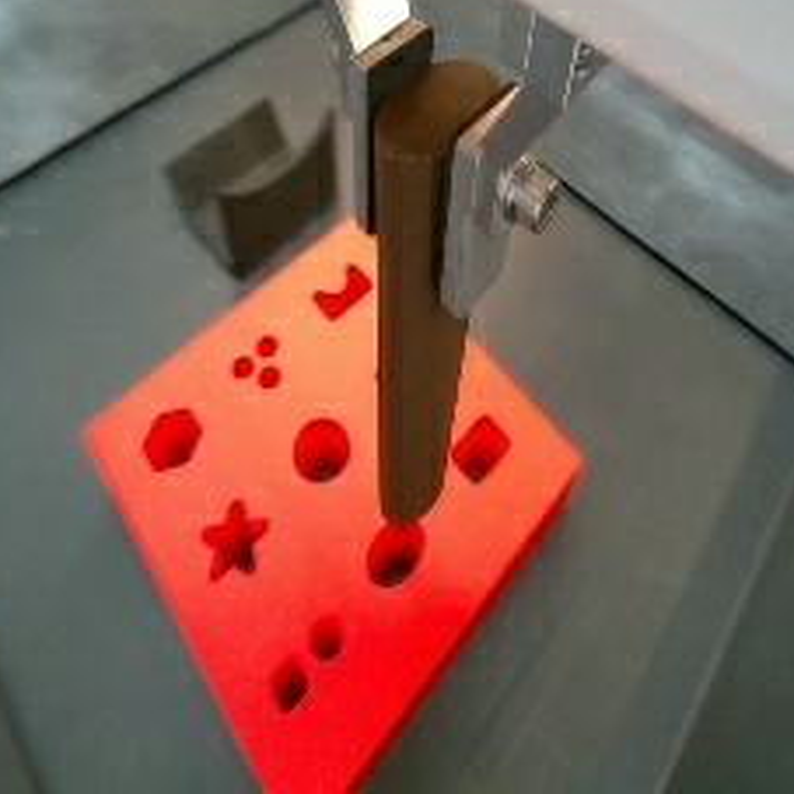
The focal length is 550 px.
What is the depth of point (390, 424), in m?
0.190
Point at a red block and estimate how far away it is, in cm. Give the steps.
Position in the image: (243, 473)
Endpoints: (172, 357), (452, 650)
Size in the image = sqrt((452 - 172)^2 + (650 - 357)^2) = 405 px
Real size ≈ 23.0 cm
Distance = focal length * real size / size in the image = 550 * 23.0 / 405 = 31.2 cm
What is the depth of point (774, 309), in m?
0.452
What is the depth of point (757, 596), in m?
0.349
